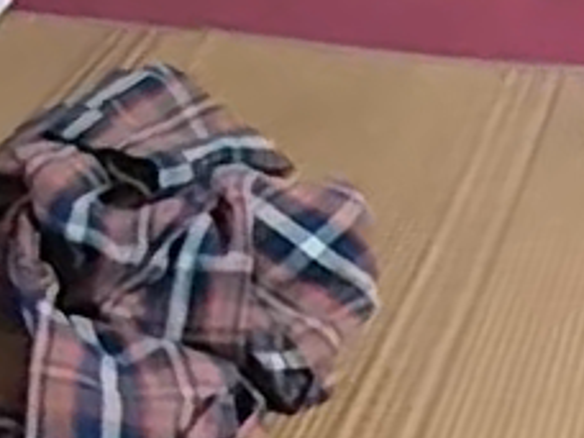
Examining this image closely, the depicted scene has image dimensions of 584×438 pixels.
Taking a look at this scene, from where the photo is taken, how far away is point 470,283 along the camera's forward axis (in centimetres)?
99.4

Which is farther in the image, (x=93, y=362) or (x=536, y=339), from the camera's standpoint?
(x=536, y=339)

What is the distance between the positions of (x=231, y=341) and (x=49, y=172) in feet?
0.490

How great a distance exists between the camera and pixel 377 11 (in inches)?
58.78

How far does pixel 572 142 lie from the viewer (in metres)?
1.152

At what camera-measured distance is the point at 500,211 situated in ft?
3.485

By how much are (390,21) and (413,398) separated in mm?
670

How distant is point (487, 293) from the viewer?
986 millimetres

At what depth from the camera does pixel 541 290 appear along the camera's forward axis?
3.276 ft

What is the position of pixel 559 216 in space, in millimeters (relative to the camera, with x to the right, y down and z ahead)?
(183, -2, 1073)

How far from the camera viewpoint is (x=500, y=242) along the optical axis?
3.403 ft

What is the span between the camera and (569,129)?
1166 millimetres

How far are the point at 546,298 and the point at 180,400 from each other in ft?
0.969

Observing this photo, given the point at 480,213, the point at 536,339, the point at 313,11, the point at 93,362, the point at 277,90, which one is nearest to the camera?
the point at 93,362

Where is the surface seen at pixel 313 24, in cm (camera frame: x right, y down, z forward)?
(2.1, -19.1, 149.0)

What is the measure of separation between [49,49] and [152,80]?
13.50 inches

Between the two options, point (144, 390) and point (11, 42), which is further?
point (11, 42)

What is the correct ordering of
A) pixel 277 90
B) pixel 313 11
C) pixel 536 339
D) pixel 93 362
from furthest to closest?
pixel 313 11
pixel 277 90
pixel 536 339
pixel 93 362

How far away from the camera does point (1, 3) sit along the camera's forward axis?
134.4cm

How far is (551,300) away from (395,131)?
0.196 m

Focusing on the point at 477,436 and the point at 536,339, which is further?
the point at 536,339

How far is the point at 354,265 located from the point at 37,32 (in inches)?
21.09

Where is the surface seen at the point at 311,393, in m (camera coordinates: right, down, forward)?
(0.010, 0.097, 0.858)
